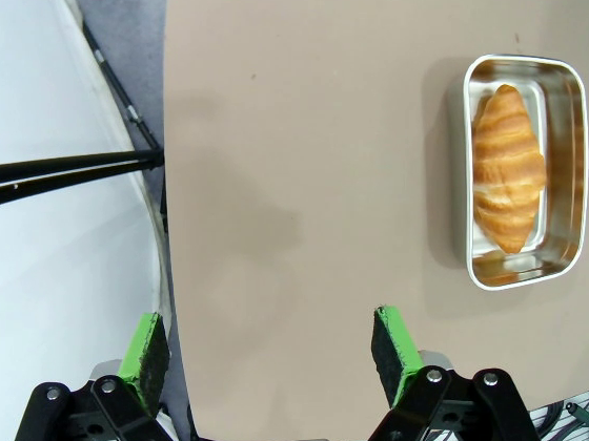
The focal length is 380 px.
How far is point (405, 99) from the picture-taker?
0.300 meters

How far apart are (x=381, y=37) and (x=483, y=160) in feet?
0.432

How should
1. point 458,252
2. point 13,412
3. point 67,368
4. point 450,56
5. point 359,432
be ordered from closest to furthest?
point 450,56
point 458,252
point 359,432
point 13,412
point 67,368

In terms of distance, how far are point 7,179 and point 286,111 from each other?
1.077ft

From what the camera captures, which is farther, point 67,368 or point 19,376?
point 67,368

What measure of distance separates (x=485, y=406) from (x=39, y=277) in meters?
0.730

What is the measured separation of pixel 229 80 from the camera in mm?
294

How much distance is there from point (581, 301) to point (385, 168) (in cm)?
29.0

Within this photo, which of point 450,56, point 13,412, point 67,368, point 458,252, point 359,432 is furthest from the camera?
point 67,368

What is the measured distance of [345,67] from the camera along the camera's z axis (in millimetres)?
294

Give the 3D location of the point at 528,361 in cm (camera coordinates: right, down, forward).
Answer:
(26.6, 16.0, 35.6)

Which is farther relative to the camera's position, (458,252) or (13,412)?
(13,412)

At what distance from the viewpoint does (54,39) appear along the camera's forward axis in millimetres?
880

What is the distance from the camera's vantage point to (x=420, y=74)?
0.296 meters

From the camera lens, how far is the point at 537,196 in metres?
0.276

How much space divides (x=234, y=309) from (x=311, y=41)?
241 millimetres

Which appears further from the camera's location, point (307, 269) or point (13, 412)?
point (13, 412)

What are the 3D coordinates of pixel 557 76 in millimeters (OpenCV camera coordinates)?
(230, -125, 259)

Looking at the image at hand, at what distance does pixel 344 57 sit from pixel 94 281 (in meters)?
0.726

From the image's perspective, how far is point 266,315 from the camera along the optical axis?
335 mm

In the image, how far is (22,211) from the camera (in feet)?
1.914

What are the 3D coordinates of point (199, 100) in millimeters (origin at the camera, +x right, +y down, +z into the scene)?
(-78, -99, 296)

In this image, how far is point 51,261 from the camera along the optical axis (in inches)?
25.00
